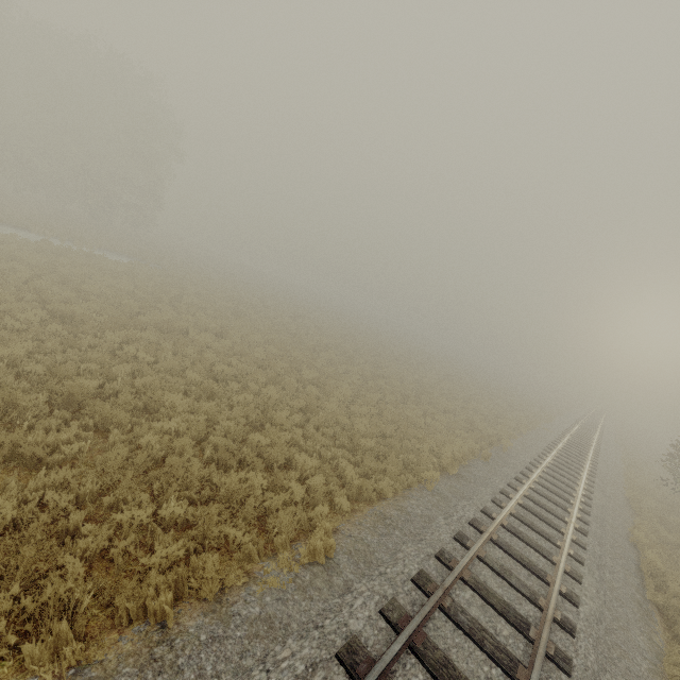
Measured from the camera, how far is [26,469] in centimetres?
601

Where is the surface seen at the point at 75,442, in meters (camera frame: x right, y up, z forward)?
(-5.14, -2.00, 6.62)

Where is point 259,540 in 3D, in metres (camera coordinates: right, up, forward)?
(-1.46, -3.63, 6.17)

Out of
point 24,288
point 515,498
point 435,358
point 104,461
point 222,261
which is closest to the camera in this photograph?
point 104,461

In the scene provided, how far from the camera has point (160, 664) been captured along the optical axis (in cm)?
374

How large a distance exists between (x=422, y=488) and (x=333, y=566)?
4.80 metres

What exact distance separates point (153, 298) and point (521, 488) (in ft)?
62.9

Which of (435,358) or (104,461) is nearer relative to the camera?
(104,461)

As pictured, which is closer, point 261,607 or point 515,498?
point 261,607

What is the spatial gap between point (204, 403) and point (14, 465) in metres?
4.07

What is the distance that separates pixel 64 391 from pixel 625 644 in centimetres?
1296

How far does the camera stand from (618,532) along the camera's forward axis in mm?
12203

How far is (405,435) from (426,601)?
8109 mm

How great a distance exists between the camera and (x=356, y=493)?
872 centimetres

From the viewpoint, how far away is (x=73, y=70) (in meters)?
34.1

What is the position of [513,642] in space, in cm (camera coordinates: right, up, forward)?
(289, -504, 566)

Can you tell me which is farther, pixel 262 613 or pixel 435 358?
pixel 435 358

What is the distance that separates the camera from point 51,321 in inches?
456

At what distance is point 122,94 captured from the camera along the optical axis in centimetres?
3478

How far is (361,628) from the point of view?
4859 mm

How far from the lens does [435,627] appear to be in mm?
5340

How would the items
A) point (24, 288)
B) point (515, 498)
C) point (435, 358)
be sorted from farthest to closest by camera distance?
point (435, 358) → point (24, 288) → point (515, 498)
